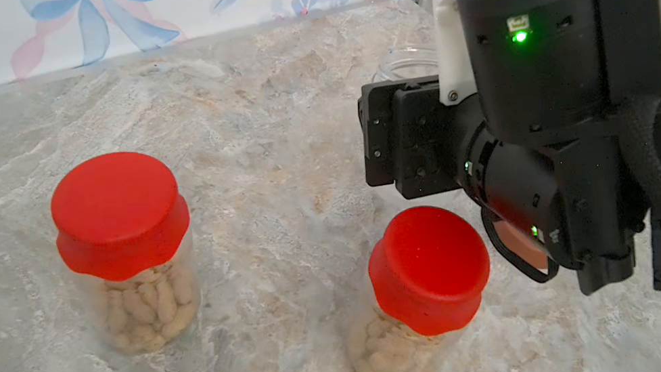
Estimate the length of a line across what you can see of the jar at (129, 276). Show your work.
Real size ~ 13.3 cm
Endpoints: (111, 154), (141, 352)
Apparent size = sqrt((141 - 111)**2 + (352 - 154)**2) = 200 px
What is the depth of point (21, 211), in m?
0.385
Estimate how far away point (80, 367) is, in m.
0.313
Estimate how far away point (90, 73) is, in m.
0.511
